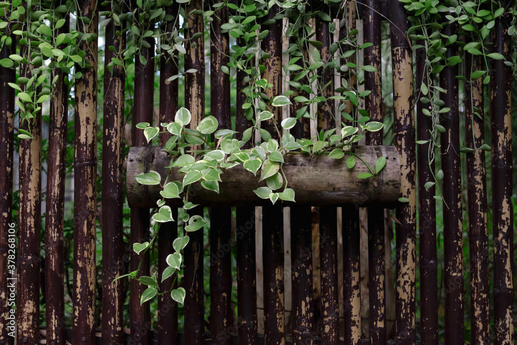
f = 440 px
The estimated depth of the weathered wooden log located at (296, 170) from the camera is 29.5 inches.
The camera depth at the surface at (62, 55) is 32.4 inches.
Straight-line distance, the dark brown bamboo pole located at (220, 213) to the weathered wooden log located at (296, 170): 7.8 inches.
Along the camera's viewing axis, the dark brown bamboo pole located at (220, 213) is 33.9 inches out.
Of the two, the surface at (6, 256) and the surface at (348, 190), the one nearest the camera is the surface at (348, 190).
The distance between the lens and the surface at (143, 57) is 33.8 inches.
A string stretched from the surface at (6, 256) to the surface at (143, 57) would measure 19.3 inches.
